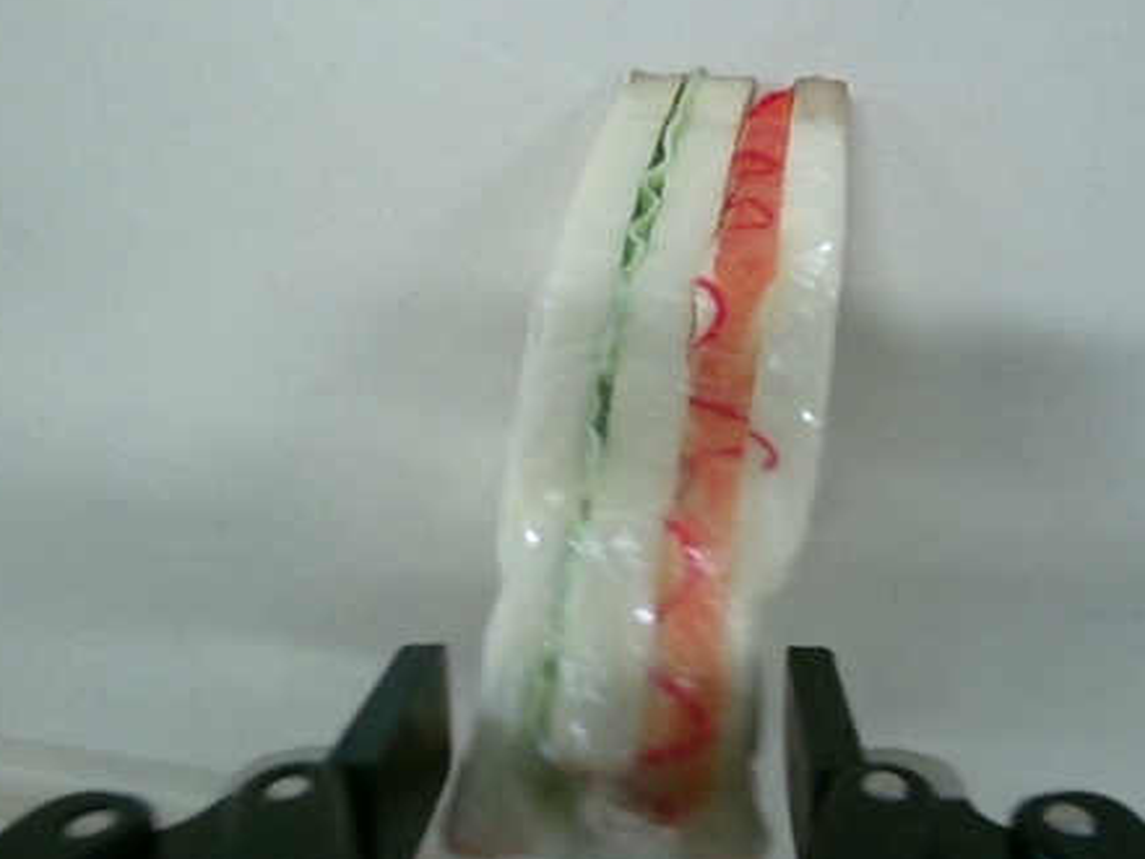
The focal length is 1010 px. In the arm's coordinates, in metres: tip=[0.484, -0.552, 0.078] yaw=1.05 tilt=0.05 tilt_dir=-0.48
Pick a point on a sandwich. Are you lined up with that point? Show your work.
Sandwich: at (667, 485)
Spot straight below the gripper: (621, 691)
Gap right in the image ≈ 0.008 m
Gap up in the image ≈ 0.039 m
Image right, in the arm's axes = (cos(yaw), sin(yaw)) = (cos(1.05), sin(1.05)) = (0.498, 0.867)
Image up, in the arm's axes = (-sin(yaw), cos(yaw)) = (-0.867, 0.498)
Move = gap right × image right + gap up × image up = 0.008 × (0.498, 0.867) + 0.039 × (-0.867, 0.498) = (-0.030, 0.026) m
New position = tip + move = (0.484, -0.552) + (-0.030, 0.026) = (0.454, -0.526) m
Distance to move = √((-0.030)² + 0.026²) = 0.040 m
Lined up (within 0.02 m)? 0.040 ≥ 0.02, so no
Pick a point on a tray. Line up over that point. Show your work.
Tray: at (173, 305)
Spot straight below the gripper: (621, 691)
Gap right in the image ≈ -0.102 m
Gap up in the image ≈ 0.053 m
Image right, in the arm's axes = (cos(yaw), sin(yaw)) = (cos(1.05), sin(1.05)) = (0.498, 0.867)
Image up, in the arm's axes = (-sin(yaw), cos(yaw)) = (-0.867, 0.498)
Move = gap right × image right + gap up × image up = -0.102 × (0.498, 0.867) + 0.053 × (-0.867, 0.498) = (-0.097, -0.062) m
New position = tip + move = (0.484, -0.552) + (-0.097, -0.062) = (0.387, -0.614) m
Distance to move = √((-0.097)² + (-0.062)²) = 0.115 m
Lined up before moving (within 0.02 m)? 0.115 ≥ 0.02, so no
